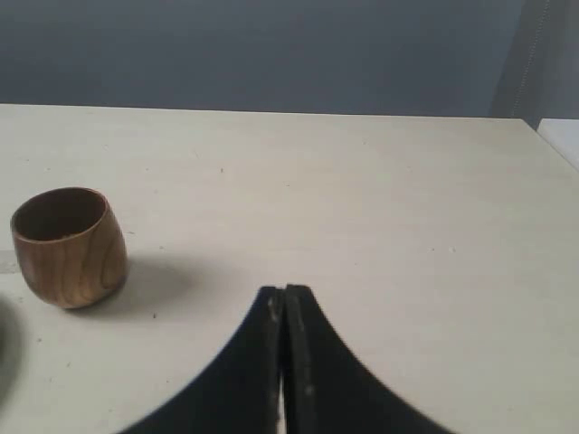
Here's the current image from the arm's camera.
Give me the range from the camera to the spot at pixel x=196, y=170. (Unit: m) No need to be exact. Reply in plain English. I'd say 0.54 m.
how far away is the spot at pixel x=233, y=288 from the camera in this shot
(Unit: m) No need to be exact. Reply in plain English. Around 0.38 m.
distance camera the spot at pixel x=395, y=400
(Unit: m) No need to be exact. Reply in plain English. The camera is 0.07 m from the spot at pixel x=395, y=400.
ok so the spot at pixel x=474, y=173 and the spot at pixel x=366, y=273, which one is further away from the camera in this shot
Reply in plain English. The spot at pixel x=474, y=173 sits farther back.
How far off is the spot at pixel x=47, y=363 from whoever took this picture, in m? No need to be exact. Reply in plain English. Estimated at 0.32 m.
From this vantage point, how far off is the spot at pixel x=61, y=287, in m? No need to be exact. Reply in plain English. 0.32 m or so.
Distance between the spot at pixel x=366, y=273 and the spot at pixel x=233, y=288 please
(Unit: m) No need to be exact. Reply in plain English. approx 0.12 m
